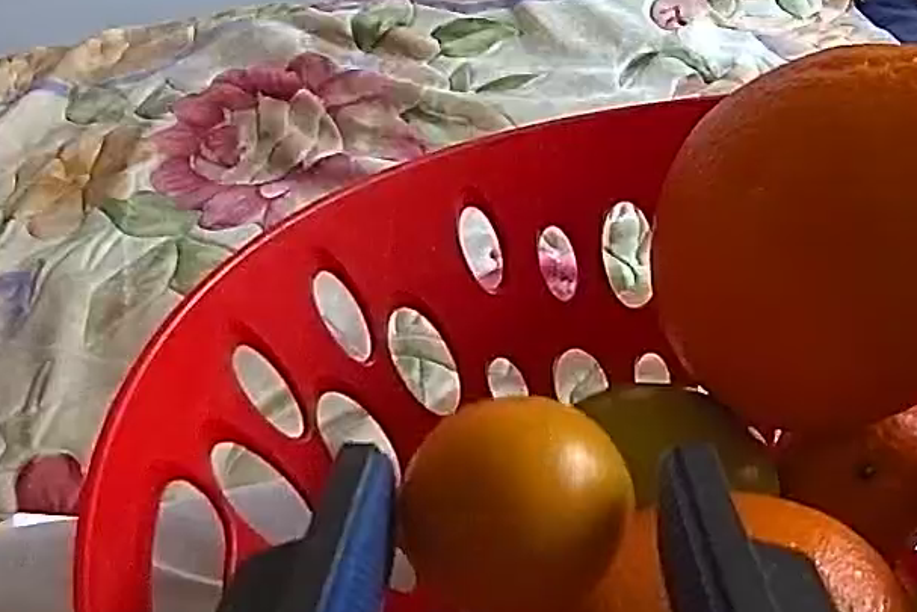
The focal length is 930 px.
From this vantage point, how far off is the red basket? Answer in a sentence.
The red basket is at a depth of 169mm.
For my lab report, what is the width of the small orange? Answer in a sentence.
For the small orange, the width is 29mm.
